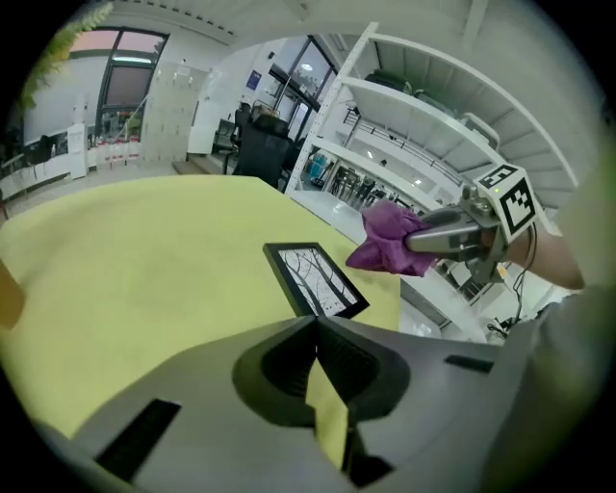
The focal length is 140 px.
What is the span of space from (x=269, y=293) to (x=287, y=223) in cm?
19.4

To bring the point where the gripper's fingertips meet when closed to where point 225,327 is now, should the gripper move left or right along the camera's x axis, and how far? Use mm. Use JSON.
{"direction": "left", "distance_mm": 89}

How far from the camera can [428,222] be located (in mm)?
195

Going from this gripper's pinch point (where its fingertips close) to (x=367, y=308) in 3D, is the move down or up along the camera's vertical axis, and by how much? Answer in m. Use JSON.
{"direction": "down", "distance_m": 0.051}

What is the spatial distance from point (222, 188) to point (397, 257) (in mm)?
424

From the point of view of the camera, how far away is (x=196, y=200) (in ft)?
0.816

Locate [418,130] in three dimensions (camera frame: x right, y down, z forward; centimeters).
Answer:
(73.1, -78.5, 69.1)

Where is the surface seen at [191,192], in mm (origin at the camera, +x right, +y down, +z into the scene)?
(-269, -122, 264)

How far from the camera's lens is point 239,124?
2.243 m

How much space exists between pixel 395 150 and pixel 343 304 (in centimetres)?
734.5

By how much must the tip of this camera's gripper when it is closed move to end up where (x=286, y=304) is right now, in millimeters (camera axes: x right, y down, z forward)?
(-37, 18, 59)

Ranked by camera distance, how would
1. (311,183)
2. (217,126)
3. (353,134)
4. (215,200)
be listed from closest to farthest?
1. (215,200)
2. (353,134)
3. (217,126)
4. (311,183)

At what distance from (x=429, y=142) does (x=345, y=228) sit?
0.919 meters

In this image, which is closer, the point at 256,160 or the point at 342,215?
the point at 342,215

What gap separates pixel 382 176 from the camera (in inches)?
26.34

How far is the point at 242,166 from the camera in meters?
1.276

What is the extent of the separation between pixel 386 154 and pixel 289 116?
405.2cm

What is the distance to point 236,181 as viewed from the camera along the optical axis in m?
0.413

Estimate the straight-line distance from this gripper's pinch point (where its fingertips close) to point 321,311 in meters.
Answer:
0.063

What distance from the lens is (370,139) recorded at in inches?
203.60

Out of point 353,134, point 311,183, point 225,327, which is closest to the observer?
point 225,327

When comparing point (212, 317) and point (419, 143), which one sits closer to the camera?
point (212, 317)

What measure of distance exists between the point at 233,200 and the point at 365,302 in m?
0.346

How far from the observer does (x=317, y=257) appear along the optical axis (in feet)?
0.857

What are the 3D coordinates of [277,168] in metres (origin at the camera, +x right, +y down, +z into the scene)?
(-0.349, -0.830, 1.436)

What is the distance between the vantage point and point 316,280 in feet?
0.694
